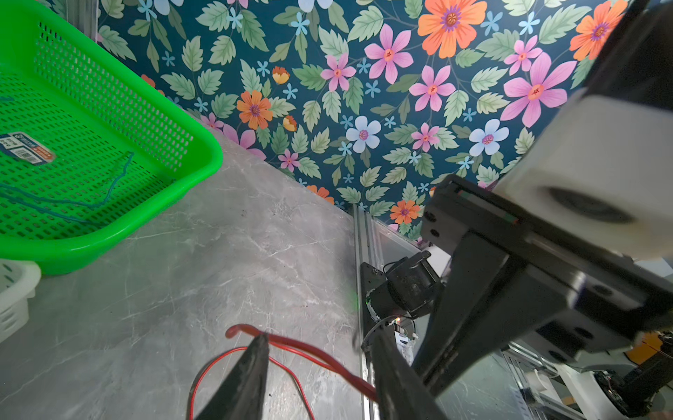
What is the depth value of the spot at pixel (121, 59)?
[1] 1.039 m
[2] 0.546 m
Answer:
2
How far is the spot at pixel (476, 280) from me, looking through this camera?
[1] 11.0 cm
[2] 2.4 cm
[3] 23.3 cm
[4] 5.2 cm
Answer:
1
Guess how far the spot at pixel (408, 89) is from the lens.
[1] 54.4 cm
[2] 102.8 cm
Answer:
1
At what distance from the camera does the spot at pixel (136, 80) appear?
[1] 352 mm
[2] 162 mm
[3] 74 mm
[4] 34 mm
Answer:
1
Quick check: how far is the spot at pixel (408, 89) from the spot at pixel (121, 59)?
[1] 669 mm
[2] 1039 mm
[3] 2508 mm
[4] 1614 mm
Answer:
1
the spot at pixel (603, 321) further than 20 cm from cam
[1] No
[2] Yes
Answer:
1
